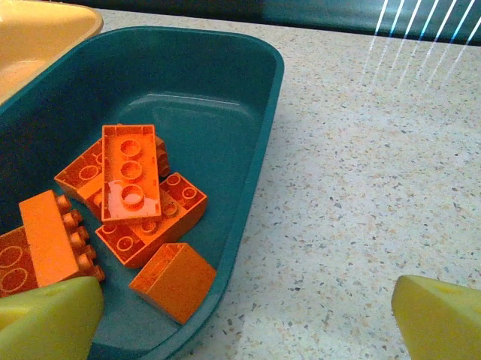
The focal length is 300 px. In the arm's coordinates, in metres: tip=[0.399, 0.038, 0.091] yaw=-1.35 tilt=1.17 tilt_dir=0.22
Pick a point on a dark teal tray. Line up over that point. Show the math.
Dark teal tray: pixel (255, 172)
Where the gripper would land: (245, 348)
Error right in the picture: about 0.006 m
Error up in the picture: about 0.061 m
Picture right, in the arm's axes = (cos(yaw), sin(yaw)) = (cos(-1.35), sin(-1.35)) = (0.219, -0.976)
Picture up, in the arm's axes = (-sin(yaw), cos(yaw)) = (0.976, 0.219)
Move = error right * picture right + error up * picture up = 0.006 * (0.219, -0.976) + 0.061 * (0.976, 0.219) = (0.061, 0.008) m
Goal = tip + move = (0.399, 0.038) + (0.061, 0.008) = (0.460, 0.046) m
Distance to move = sqrt(0.061^2 + 0.008^2) = 0.062 m
Lined up to begin with (within 0.02 m)? 0.062 >= 0.02, so no
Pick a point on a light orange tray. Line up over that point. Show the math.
Light orange tray: pixel (37, 30)
Where the gripper would land: (245, 348)
Error right in the picture: about -0.211 m
Error up in the picture: about 0.282 m
Picture right, in the arm's axes = (cos(yaw), sin(yaw)) = (cos(-1.35), sin(-1.35)) = (0.219, -0.976)
Picture up, in the arm's axes = (-sin(yaw), cos(yaw)) = (0.976, 0.219)
Move = error right * picture right + error up * picture up = -0.211 * (0.219, -0.976) + 0.282 * (0.976, 0.219) = (0.229, 0.268) m
Goal = tip + move = (0.399, 0.038) + (0.229, 0.268) = (0.628, 0.306) m
Distance to move = sqrt(0.229^2 + 0.268^2) = 0.353 m
Lined up to begin with (within 0.02 m)? 0.353 >= 0.02, so no
